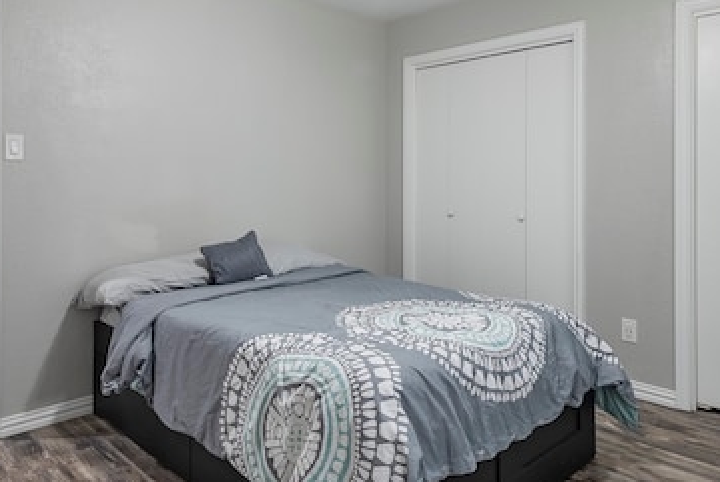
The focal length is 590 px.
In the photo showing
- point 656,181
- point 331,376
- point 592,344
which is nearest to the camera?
point 331,376

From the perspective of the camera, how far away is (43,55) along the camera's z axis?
2.75 meters

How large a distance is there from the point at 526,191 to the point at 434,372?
2.19m

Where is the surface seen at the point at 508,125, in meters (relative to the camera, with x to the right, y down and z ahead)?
(0.95, -0.76, 3.83)

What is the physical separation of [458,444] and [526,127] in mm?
2436

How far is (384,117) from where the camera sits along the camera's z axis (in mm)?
4558

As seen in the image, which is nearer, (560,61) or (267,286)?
(267,286)

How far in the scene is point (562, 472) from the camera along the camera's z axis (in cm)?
248

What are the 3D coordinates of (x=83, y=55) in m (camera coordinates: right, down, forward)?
(-1.42, -0.95, 2.89)

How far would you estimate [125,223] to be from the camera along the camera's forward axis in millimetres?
3137

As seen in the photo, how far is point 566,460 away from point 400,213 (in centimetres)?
236

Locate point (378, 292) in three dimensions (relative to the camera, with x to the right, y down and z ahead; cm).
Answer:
(8, 24, 293)

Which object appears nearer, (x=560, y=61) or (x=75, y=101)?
(x=75, y=101)

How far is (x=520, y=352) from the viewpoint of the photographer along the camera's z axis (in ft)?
7.26

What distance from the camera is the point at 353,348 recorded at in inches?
77.4

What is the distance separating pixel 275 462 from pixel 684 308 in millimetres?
2388

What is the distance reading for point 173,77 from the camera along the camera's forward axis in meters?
3.27

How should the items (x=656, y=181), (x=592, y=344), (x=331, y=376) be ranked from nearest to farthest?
(x=331, y=376) → (x=592, y=344) → (x=656, y=181)

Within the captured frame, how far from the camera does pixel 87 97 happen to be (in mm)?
2926

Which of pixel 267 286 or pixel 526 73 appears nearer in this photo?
pixel 267 286

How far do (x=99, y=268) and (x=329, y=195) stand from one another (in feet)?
5.58

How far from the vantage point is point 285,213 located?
395 cm

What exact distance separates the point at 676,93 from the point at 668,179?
1.48 ft
